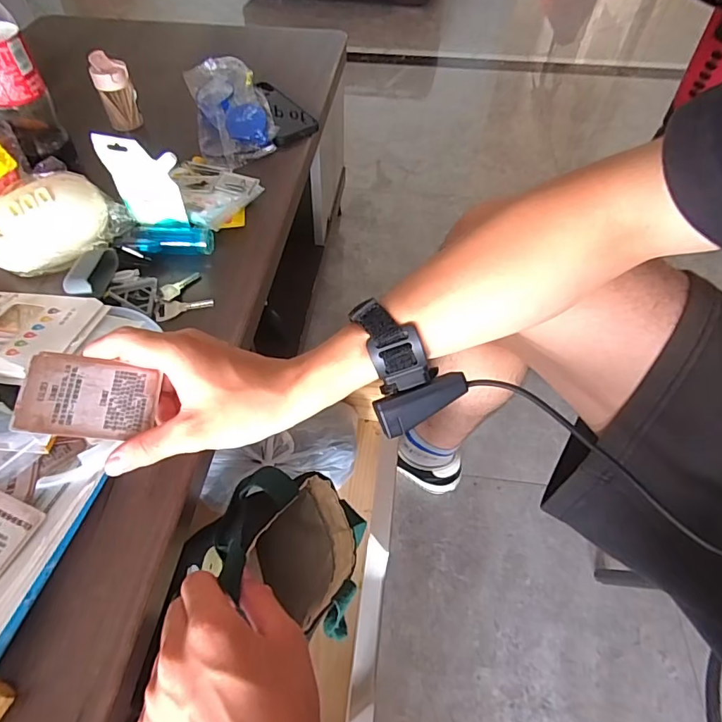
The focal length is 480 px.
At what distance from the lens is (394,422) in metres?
0.35

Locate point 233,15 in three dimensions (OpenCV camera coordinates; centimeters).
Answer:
(-59.8, -161.5, 212.3)

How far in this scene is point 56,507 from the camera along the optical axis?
0.35m

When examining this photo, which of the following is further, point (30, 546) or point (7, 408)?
point (7, 408)

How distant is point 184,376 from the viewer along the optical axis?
306 millimetres

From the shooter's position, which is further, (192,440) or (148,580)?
(148,580)

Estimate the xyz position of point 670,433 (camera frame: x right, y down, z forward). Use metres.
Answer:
(0.232, 0.054, 0.374)

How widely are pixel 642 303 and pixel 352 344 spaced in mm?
216

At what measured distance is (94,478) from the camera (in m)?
0.36

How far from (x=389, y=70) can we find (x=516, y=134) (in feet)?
1.97

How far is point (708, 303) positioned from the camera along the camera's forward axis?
0.36m

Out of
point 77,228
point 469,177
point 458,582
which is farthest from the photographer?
point 469,177

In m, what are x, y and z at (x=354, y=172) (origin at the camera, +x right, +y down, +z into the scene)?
(-0.021, -0.548, 1.352)

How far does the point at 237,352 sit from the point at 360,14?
2.26 metres

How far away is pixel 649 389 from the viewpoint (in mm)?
368

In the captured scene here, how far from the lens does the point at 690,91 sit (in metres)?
0.57

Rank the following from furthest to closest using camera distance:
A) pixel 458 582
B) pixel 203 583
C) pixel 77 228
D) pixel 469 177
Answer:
pixel 469 177 → pixel 458 582 → pixel 77 228 → pixel 203 583

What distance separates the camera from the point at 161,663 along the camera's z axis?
0.854 feet

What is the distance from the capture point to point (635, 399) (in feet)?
1.23

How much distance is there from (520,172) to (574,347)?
116.8 cm

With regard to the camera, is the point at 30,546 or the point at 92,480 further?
the point at 92,480

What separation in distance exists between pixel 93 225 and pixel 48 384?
26.6cm

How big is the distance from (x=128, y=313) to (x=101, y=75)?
40.2 centimetres
